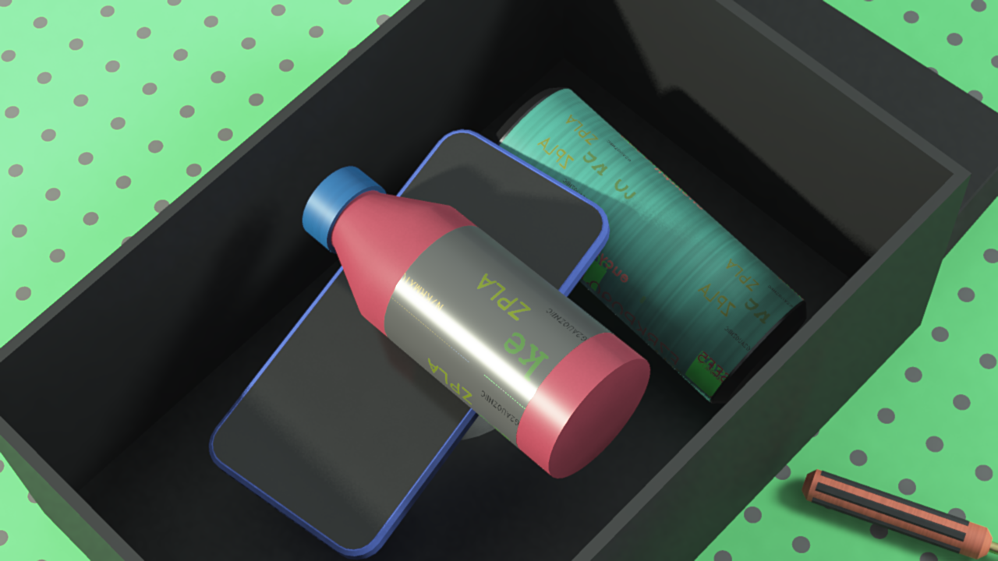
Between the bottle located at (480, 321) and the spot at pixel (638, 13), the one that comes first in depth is the bottle located at (480, 321).
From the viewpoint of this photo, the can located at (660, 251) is 71.8 centimeters away.
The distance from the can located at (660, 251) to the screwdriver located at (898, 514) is 13.6 centimeters.
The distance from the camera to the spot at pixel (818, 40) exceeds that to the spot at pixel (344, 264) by 11.6 centimeters.
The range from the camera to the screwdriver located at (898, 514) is 72.6 centimeters.
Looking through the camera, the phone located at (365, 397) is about 69.7 centimeters away.
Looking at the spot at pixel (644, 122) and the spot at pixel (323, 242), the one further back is the spot at pixel (644, 122).
